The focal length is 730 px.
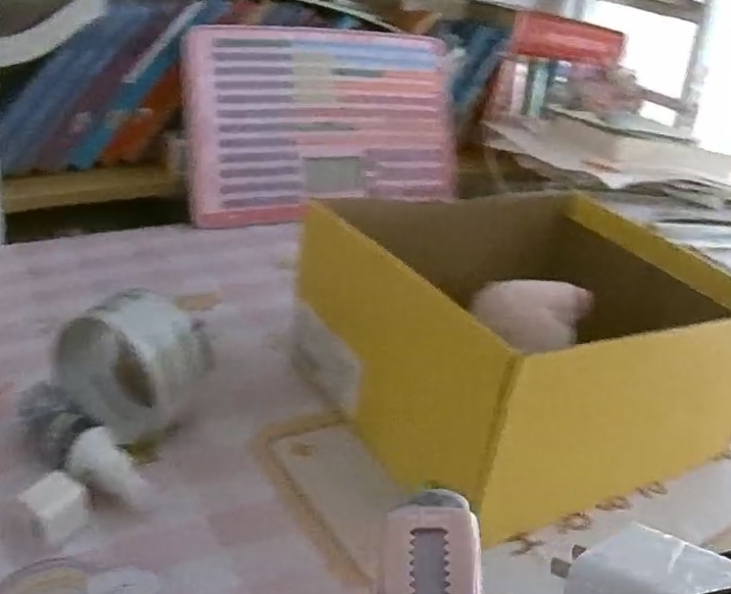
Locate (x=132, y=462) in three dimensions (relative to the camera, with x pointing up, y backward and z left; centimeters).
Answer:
(-8.2, -36.3, 12.3)

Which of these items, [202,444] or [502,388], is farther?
[202,444]

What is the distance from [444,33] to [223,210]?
383 mm

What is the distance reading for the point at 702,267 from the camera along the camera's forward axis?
471 mm

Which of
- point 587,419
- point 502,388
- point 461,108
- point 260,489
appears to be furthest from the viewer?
point 461,108

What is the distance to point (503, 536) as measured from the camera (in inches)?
14.27

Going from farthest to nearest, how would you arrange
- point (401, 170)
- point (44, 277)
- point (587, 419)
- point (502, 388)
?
point (401, 170), point (44, 277), point (587, 419), point (502, 388)

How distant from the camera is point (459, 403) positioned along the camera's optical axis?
343 millimetres

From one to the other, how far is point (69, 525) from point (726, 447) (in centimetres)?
42.0

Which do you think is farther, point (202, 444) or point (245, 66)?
point (245, 66)

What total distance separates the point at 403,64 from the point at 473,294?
0.388 m

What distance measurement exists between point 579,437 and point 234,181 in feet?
1.634

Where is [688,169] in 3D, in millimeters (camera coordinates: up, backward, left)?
(177, -865, -403)

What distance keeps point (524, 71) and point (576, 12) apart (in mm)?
276

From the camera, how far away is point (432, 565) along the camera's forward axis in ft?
0.467

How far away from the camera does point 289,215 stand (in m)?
0.774

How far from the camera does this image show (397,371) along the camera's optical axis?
0.391 m

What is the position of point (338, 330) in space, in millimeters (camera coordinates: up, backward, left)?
(-20, -446, 16)

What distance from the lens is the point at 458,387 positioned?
0.342 m

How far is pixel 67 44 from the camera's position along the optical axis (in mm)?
698

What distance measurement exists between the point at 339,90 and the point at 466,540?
71.2 cm

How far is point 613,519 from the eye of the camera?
38.8 centimetres

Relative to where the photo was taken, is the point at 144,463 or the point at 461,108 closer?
the point at 144,463
